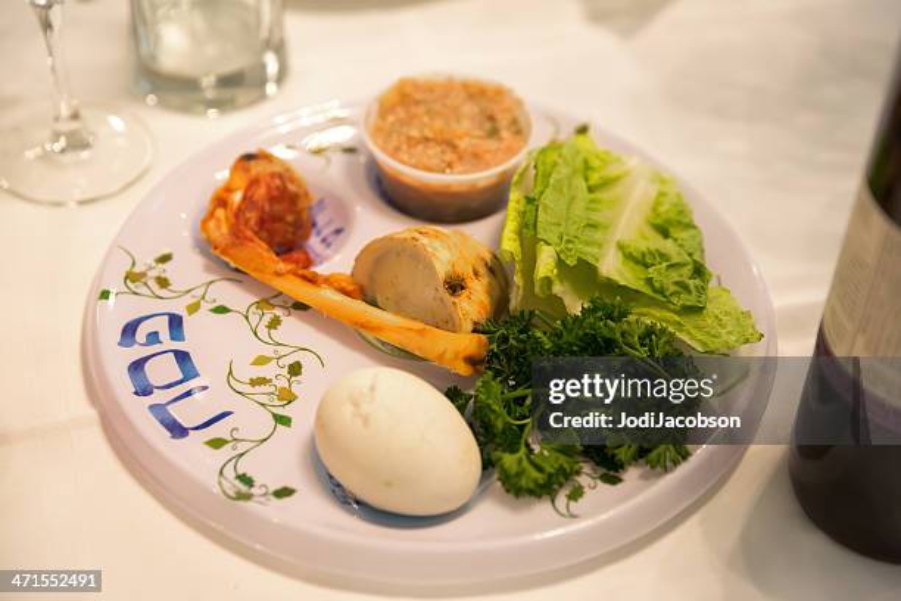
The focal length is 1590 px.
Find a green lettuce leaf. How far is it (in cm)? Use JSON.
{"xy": [614, 243], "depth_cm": 58.7}
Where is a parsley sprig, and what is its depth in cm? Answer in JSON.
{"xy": [514, 399], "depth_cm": 53.2}
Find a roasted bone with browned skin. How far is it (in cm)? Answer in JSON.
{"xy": [309, 283], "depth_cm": 58.1}
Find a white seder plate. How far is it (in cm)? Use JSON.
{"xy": [273, 402], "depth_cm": 54.4}
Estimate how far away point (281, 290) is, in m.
0.58
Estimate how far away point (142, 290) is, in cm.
58.0
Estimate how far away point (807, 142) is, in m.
0.72
